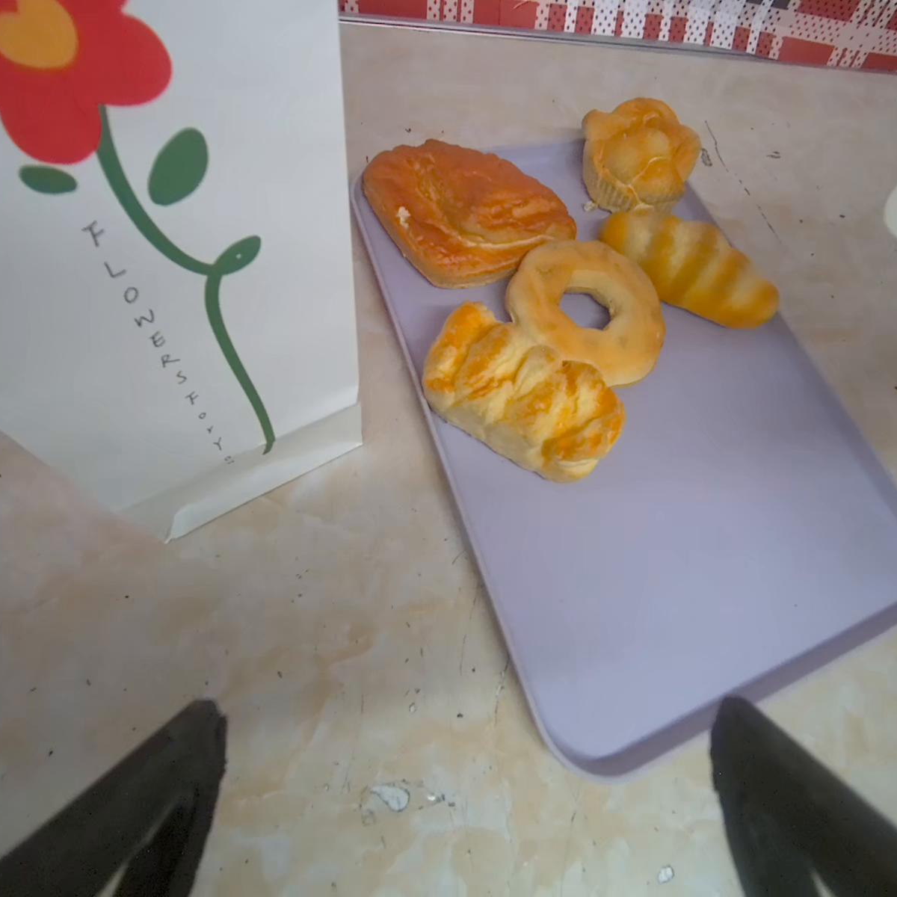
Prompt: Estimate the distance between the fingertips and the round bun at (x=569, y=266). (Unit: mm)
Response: 286

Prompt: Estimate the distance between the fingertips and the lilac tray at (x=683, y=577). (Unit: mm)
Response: 220

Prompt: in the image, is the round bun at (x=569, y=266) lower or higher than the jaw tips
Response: higher

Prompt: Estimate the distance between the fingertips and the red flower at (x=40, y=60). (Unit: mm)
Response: 134

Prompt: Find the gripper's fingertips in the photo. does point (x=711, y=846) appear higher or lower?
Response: lower

